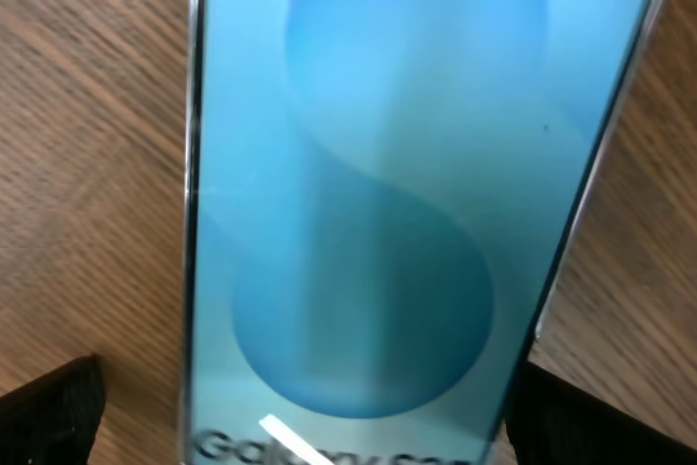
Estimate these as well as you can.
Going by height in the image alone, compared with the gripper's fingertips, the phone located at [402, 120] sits higher.
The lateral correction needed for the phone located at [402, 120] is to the right.
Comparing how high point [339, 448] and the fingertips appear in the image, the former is lower.
